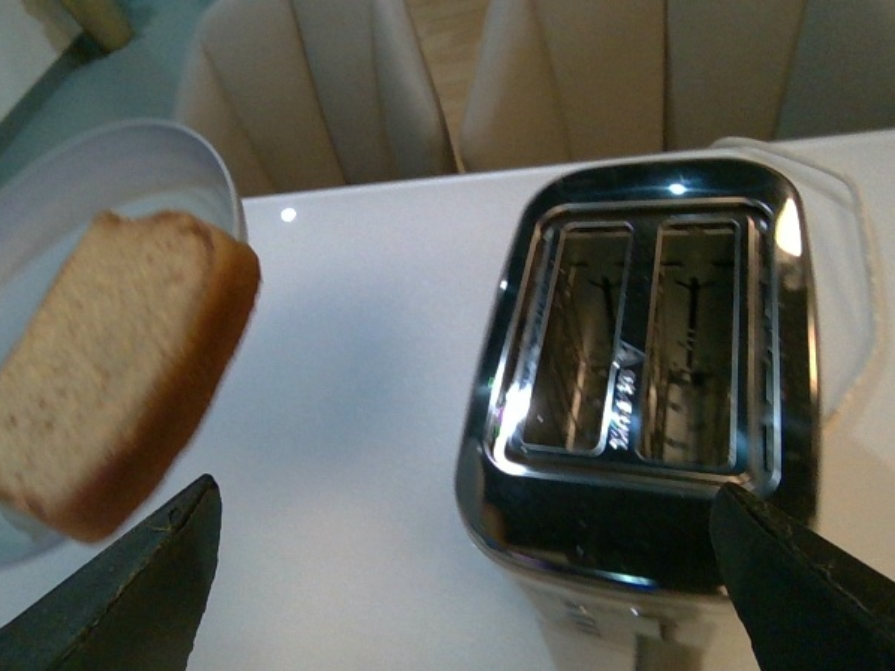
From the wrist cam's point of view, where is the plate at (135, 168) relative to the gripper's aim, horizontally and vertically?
Left: 14.6 centimeters and up: 0.9 centimeters.
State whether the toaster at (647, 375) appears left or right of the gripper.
Right.
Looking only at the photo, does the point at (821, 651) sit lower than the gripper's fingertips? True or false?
True.
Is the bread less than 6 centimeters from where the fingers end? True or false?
False.
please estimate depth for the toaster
28.0 centimeters.
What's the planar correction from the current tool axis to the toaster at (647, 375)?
Right: 10.0 centimeters and down: 7.4 centimeters.
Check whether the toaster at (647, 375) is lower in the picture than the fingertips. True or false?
False.
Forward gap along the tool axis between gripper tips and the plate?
22.2 centimeters.
